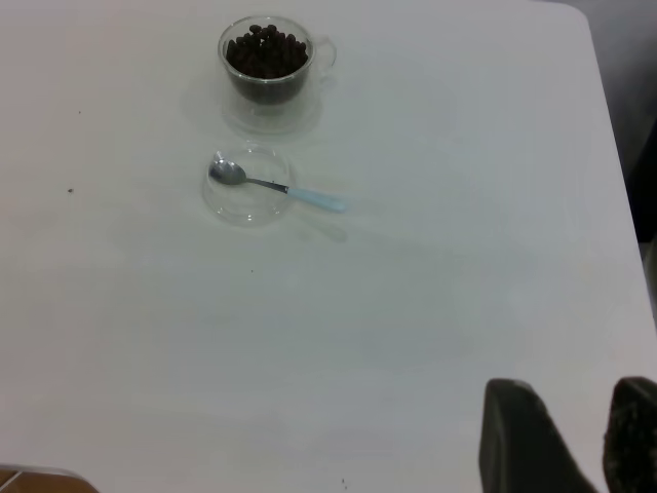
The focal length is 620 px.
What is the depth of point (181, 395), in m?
0.47
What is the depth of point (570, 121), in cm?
63.0
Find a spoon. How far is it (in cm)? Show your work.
Pixel: (227, 172)
Edges: (211, 165), (335, 212)
Span in pixels = sqrt((335 - 211)**2 + (212 - 165)**2) = 133 px
True span ~ 12.3 cm
Depth = focal length * true span / span in pixels = 620 * 12.3 / 133 = 57.3 cm
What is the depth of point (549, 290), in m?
0.53
